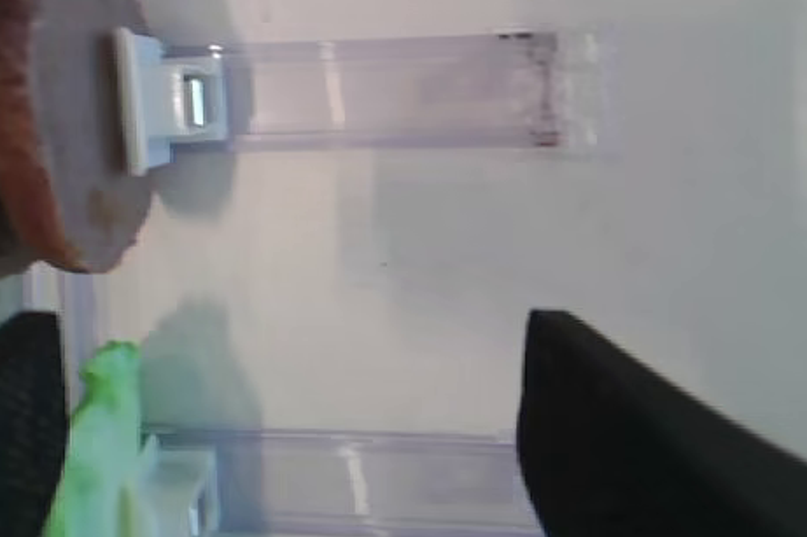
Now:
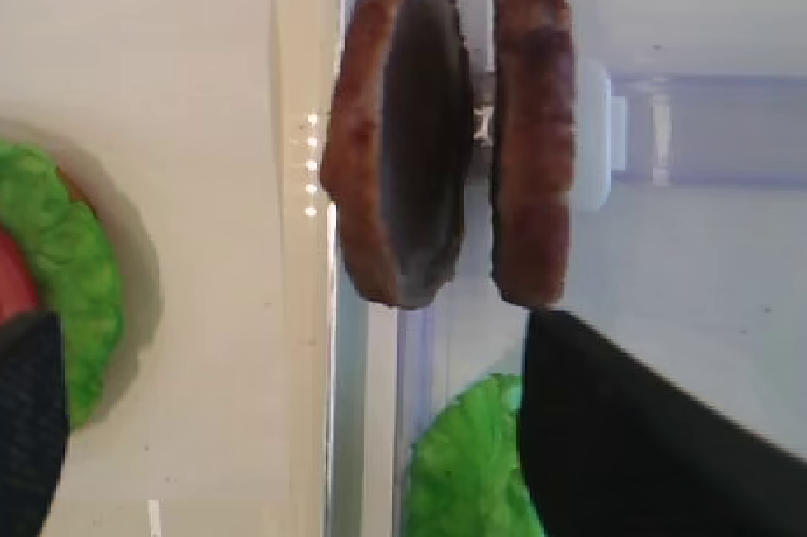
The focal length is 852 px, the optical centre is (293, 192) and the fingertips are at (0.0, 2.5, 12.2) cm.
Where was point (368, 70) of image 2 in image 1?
out of view
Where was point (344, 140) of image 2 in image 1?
out of view
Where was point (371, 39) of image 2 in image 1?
out of view
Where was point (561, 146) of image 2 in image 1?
[15, 108]
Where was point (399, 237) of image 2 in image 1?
out of view
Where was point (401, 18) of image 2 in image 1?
out of view
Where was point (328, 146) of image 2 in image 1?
out of view
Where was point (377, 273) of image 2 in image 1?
out of view
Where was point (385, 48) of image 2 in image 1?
out of view
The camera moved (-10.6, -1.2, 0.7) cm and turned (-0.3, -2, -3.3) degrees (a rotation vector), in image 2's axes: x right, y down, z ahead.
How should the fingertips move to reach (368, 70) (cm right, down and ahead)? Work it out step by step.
Same point in image 1: out of view, so can't triangulate
Depth by eye: about 18.4 cm
Right of the camera = (x - centre x) * depth / focal length = (368 - 293) * 18.4 / 852 = 1.6 cm
Down from the camera = (y - centre y) * depth / focal length = (70 - 192) * 18.4 / 852 = -2.6 cm
Offset = (right, down, depth) - fingertips = (1.6, -2.6, 18.4) - (0.0, 2.5, 12.2) = (1.6, -5.1, 6.2) cm
Is that point where the fingertips would close? no
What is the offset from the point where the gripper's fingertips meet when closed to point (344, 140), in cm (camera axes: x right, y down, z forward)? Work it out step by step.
Same point in image 1: out of view, so can't triangulate
Depth by eye: about 18.3 cm
Right of the camera = (x - centre x) * depth / focal length = (344 - 293) * 18.3 / 852 = 1.1 cm
Down from the camera = (y - centre y) * depth / focal length = (140 - 192) * 18.3 / 852 = -1.1 cm
Offset = (right, down, depth) - fingertips = (1.1, -1.1, 18.3) - (0.0, 2.5, 12.2) = (1.1, -3.6, 6.1) cm
Is that point where the fingertips would close? no
